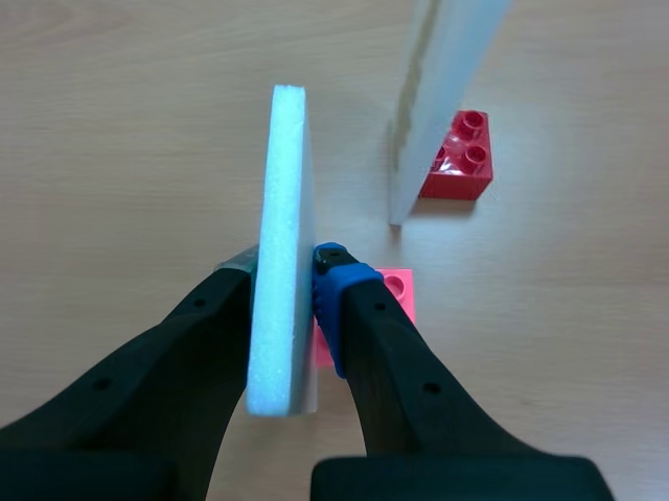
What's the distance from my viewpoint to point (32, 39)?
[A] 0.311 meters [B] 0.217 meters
B
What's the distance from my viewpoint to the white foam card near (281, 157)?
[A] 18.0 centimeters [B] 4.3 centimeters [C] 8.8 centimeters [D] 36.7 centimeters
C
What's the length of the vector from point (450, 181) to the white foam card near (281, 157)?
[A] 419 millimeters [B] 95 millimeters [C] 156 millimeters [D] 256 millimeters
B
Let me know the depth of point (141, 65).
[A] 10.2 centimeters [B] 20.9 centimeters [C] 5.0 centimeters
B
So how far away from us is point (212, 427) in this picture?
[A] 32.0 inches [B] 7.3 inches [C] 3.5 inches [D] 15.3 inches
C
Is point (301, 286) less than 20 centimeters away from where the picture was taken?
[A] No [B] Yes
B
